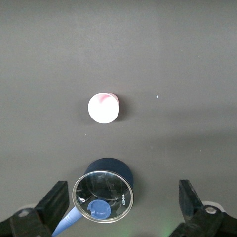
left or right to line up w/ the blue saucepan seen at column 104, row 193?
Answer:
Left
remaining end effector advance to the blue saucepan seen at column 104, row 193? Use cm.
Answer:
34.8 centimetres
